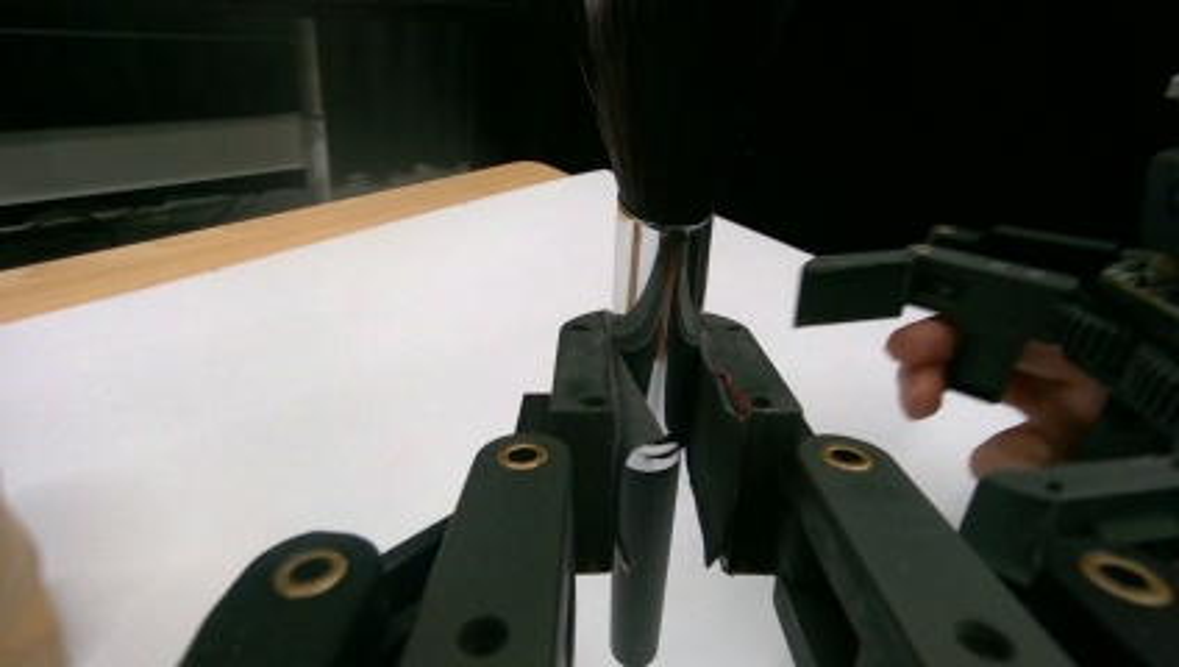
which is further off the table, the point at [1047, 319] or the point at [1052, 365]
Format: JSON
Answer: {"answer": "point at [1047, 319]"}
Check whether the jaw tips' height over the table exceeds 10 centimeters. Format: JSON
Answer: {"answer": true}
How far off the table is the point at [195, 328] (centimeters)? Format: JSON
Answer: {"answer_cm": 0.0}
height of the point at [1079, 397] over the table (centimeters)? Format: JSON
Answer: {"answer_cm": 10.0}
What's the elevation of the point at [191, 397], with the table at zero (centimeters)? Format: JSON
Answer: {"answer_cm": 0.0}
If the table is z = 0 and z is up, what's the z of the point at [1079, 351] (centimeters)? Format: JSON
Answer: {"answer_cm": 12.6}
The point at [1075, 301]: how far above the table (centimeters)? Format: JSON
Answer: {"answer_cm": 13.7}
